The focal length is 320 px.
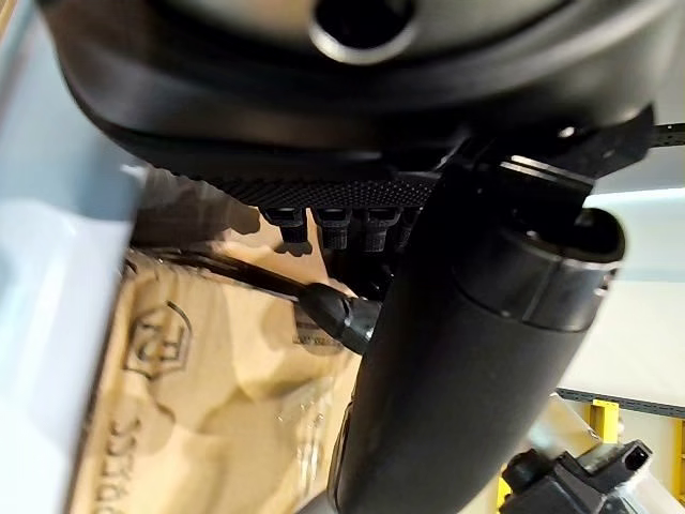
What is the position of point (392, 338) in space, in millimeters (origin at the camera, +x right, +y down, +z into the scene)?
(6, 13, 62)

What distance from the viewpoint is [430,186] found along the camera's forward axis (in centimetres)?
7.1

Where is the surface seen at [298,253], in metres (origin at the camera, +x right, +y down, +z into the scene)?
(-0.036, -0.009, 0.190)

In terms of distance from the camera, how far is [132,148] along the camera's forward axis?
5.8 centimetres

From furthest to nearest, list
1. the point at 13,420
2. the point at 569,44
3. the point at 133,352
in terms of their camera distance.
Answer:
the point at 133,352
the point at 13,420
the point at 569,44

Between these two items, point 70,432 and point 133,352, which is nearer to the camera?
point 70,432

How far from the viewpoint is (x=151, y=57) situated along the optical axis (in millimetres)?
42

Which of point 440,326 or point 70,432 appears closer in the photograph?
point 440,326

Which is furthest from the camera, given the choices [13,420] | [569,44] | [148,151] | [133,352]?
[133,352]

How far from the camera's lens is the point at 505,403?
0.182ft

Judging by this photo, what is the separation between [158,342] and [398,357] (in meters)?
0.112

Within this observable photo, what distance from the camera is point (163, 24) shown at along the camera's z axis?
3.9 centimetres

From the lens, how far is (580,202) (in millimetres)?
50

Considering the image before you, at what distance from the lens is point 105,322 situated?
104mm

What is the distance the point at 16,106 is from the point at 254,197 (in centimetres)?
6.7

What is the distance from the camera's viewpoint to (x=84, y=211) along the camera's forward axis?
0.093 m

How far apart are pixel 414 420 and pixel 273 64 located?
0.206 ft

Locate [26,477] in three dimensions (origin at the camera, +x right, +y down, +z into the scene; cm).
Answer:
(-8.9, 5.6, 8.4)

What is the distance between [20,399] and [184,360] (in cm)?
6.0

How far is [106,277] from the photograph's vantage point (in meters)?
0.101

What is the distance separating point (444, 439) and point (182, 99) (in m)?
0.073
